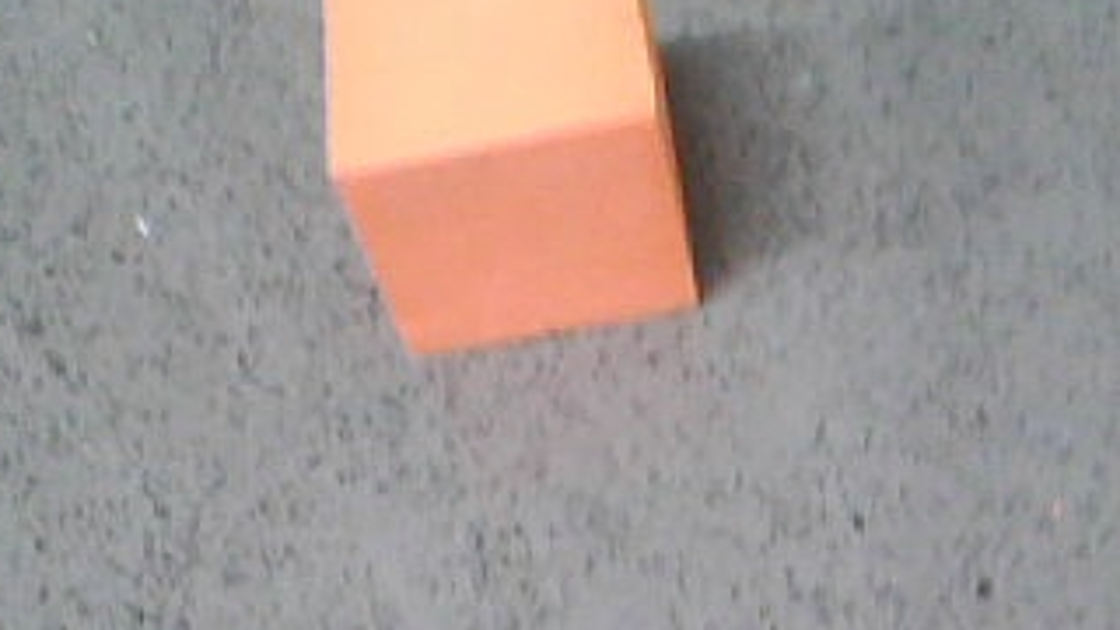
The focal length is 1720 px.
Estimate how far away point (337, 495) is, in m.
0.34
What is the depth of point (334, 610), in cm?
33.1
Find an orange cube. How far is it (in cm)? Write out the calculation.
Pixel: (502, 148)
Edges: (330, 154), (661, 99)
Size in pixels = sqrt((661 - 330)^2 + (154 - 99)^2) = 336 px
Real size: about 6.1 cm
Depth = focal length * real size / size in pixels = 1720 * 6.1 / 336 = 31.2 cm
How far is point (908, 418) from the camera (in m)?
0.34
